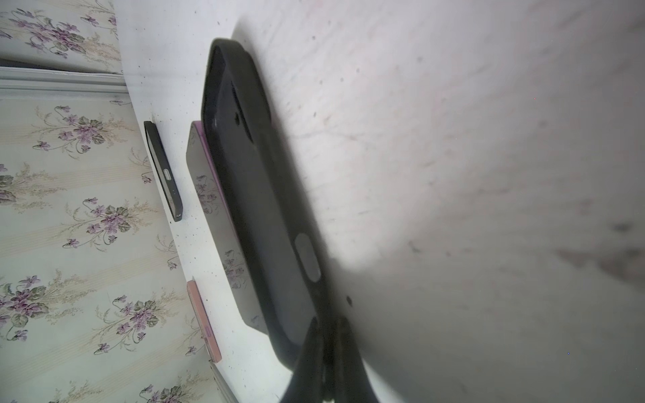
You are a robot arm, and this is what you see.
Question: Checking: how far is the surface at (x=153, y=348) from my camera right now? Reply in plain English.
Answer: The depth is 55.7 centimetres.

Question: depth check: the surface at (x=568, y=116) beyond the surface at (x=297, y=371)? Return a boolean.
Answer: false

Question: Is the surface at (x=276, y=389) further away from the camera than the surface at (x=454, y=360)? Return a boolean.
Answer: true

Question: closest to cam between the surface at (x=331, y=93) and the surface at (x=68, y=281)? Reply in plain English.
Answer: The surface at (x=331, y=93) is the nearer one.

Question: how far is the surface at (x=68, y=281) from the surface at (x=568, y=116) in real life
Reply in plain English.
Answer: It's about 79.0 centimetres.

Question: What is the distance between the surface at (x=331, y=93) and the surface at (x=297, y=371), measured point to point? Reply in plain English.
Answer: Close to 7.8 centimetres.

